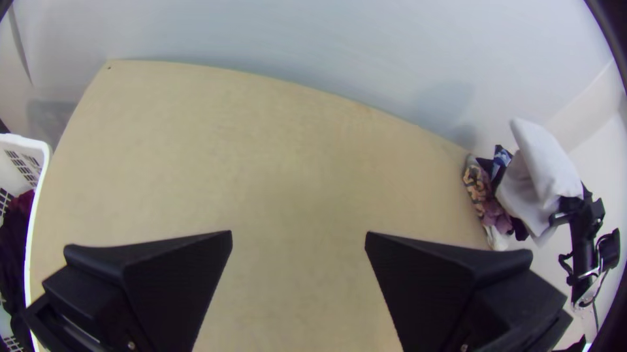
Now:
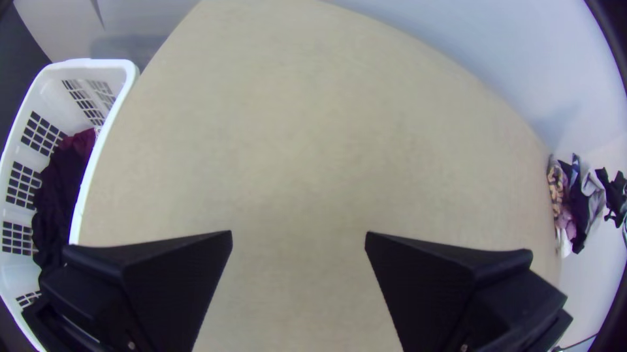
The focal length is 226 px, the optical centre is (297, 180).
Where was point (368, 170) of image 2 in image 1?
[202, 225]
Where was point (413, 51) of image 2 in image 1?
[270, 95]
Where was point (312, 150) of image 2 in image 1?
[157, 215]
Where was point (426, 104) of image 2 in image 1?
[272, 150]
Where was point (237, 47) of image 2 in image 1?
[111, 129]
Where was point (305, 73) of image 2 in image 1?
[156, 146]
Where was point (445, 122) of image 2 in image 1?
[294, 163]
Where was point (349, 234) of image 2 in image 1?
hidden
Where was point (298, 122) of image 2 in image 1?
[147, 192]
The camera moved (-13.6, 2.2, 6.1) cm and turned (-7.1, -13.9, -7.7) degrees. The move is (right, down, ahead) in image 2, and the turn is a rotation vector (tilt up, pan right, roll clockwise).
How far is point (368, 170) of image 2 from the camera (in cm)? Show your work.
In image 1: (202, 225)
Lens distortion: too large to triangulate
Depth by eye ≈ 23.7 cm
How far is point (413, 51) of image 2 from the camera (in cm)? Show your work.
In image 1: (270, 95)
Lens distortion: too large to triangulate
Depth by eye ≈ 31.2 cm
